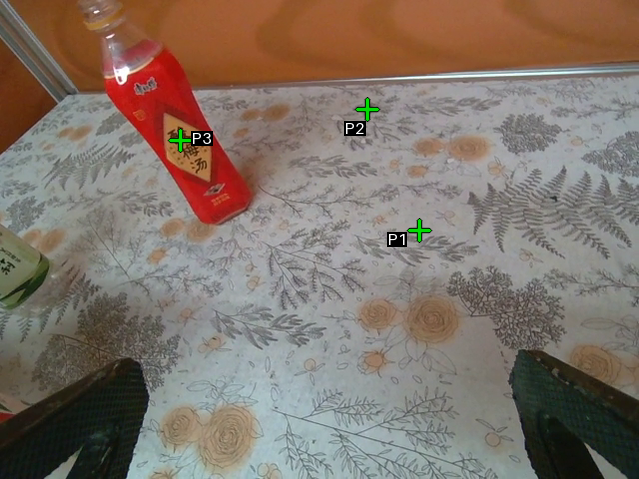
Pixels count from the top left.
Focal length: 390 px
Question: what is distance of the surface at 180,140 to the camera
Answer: Approximately 33.7 centimetres.

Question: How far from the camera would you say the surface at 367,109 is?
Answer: Looks like 47.8 centimetres.

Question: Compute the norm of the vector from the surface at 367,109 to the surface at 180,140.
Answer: I get 24.1 centimetres.

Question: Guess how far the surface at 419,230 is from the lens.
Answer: Roughly 34.7 centimetres from the viewpoint.

